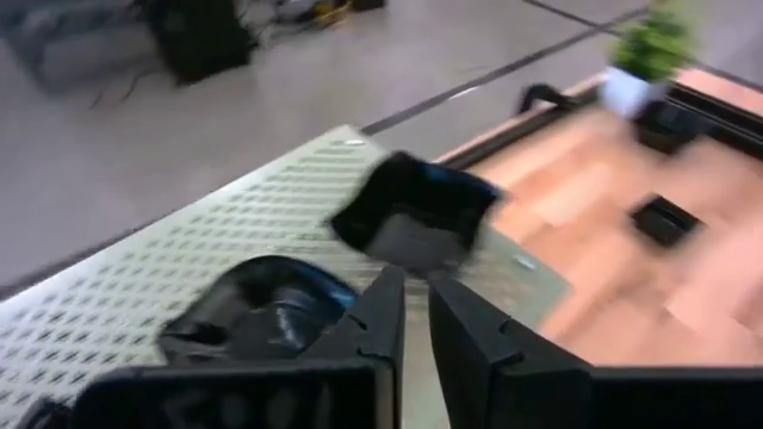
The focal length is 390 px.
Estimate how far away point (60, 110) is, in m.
2.241
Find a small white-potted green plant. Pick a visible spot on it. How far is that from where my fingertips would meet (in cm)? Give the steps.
Where the fingertips would meet: pixel (420, 285), depth ≈ 11.0 cm
Small white-potted green plant: pixel (652, 48), depth ≈ 51.4 cm
Forward = object depth − fingertip depth = 51.4 − 11.0 = 40.4 cm
Right of the fingertips ≈ 35.0 cm
Down from the fingertips ≈ -24.7 cm
Distance = √(forward² + right² + down²) = √(40.4² + 35.0² + (-24.7)²) = 58.9 cm
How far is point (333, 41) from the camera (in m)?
2.800
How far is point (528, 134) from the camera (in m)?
0.580
